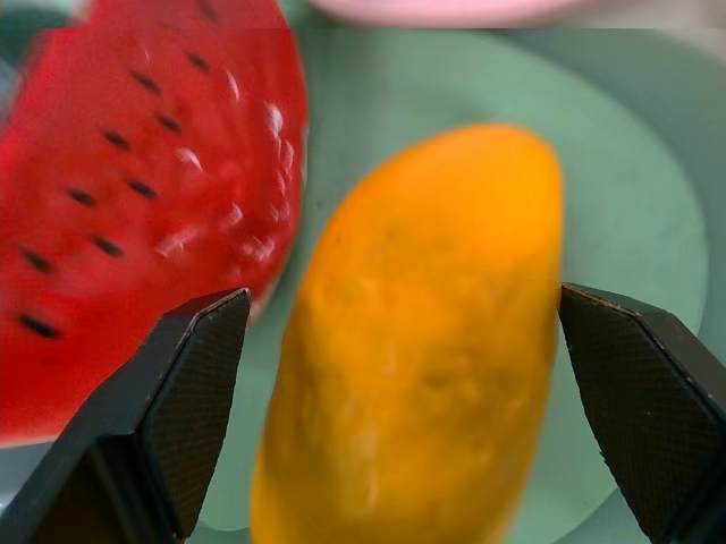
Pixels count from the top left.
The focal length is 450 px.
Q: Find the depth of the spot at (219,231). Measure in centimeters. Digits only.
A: 12.0
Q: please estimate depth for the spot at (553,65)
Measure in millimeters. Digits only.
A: 130
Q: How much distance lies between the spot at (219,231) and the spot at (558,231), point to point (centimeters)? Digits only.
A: 8.3
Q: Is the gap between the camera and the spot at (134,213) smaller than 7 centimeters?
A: No.
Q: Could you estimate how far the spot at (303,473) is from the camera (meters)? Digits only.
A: 0.078
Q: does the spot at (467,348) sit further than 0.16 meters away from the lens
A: No.
